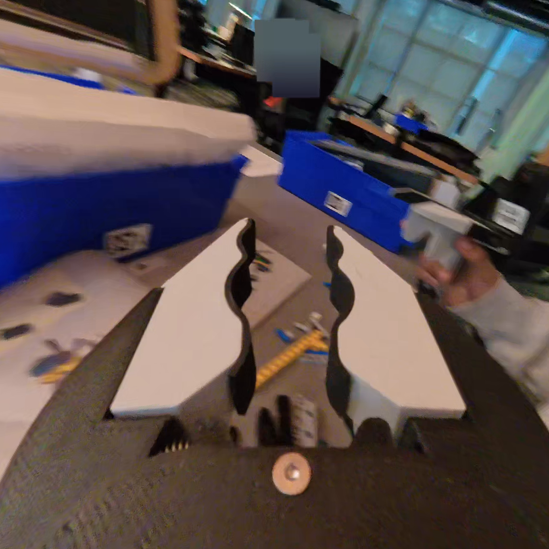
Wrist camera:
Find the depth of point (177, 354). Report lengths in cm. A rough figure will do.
About 8 cm
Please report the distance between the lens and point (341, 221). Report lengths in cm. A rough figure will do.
About 59 cm
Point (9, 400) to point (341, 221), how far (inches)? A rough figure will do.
About 20 in
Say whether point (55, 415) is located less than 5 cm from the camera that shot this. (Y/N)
N
